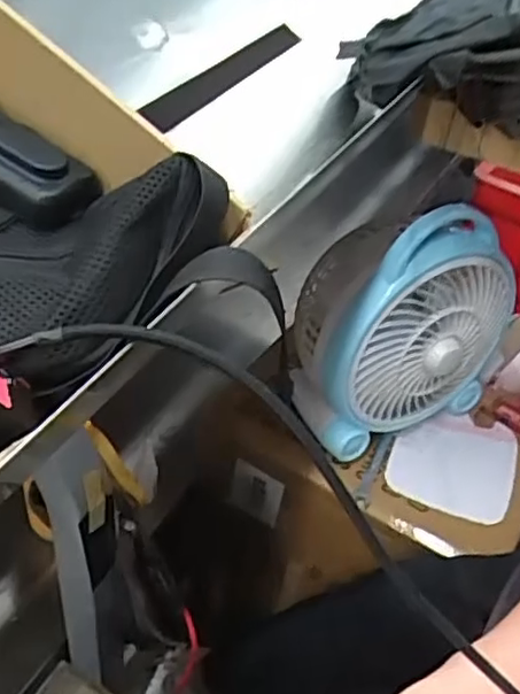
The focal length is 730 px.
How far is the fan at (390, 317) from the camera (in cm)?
69.7
